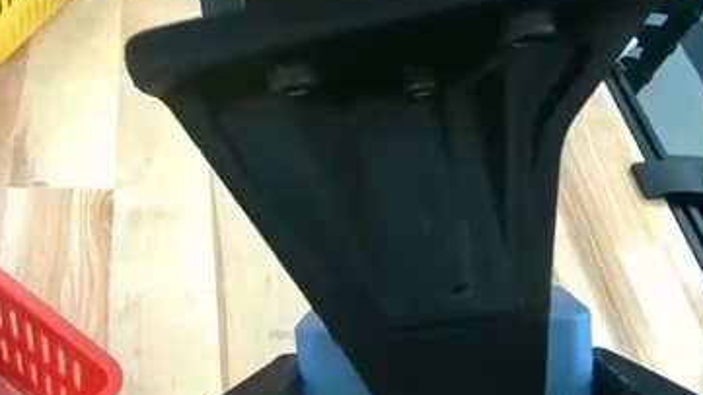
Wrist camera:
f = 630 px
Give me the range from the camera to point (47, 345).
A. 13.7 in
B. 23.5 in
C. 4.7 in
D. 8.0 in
D
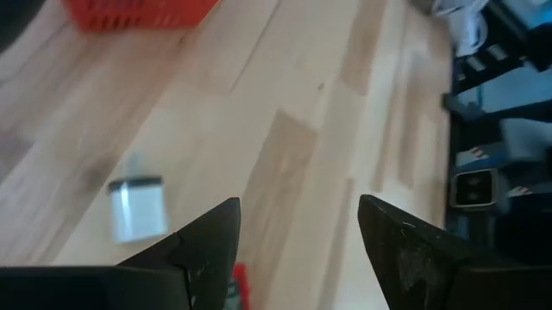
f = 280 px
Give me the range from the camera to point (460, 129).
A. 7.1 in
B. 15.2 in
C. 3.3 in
B
